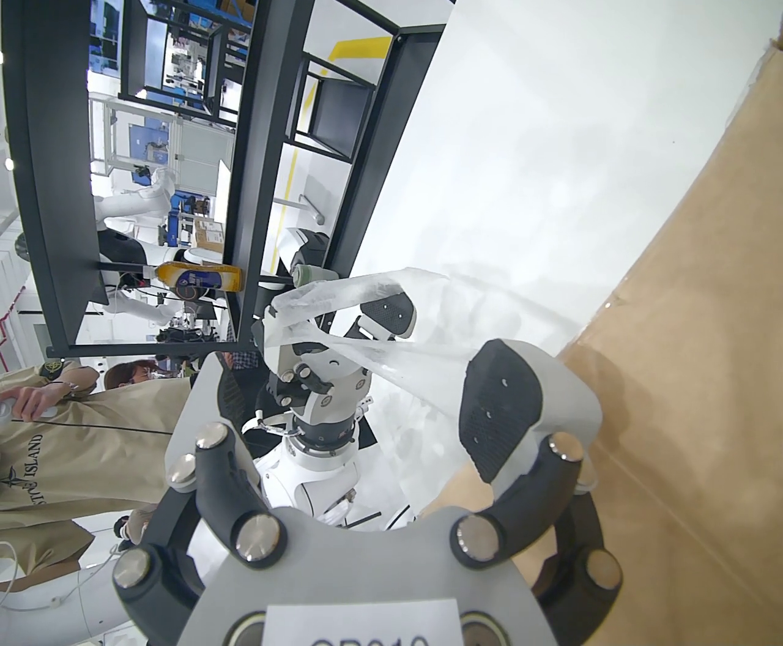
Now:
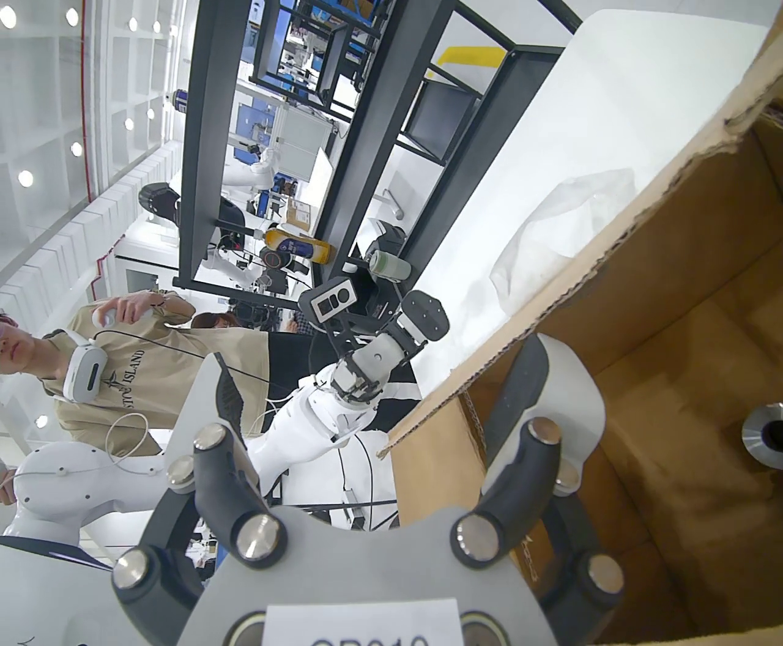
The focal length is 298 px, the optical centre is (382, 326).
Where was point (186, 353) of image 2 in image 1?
[92, 427]
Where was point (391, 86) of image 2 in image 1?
[267, 83]
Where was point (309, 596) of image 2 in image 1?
on the gripper
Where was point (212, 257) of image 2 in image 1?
[114, 300]
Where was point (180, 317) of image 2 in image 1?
[77, 387]
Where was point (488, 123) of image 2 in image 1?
[387, 113]
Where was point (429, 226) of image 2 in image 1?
[349, 227]
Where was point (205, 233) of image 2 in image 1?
[84, 281]
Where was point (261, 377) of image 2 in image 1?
hidden
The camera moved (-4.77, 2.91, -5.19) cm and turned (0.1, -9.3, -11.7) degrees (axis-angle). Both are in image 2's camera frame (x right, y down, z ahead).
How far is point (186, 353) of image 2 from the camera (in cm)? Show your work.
Match in image 1: (92, 427)
Lens distortion: too large to triangulate
Estimated depth ≈ 81.5 cm
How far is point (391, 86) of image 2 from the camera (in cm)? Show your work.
Match in image 1: (267, 83)
Lens distortion: too large to triangulate
Estimated depth ≈ 56.9 cm
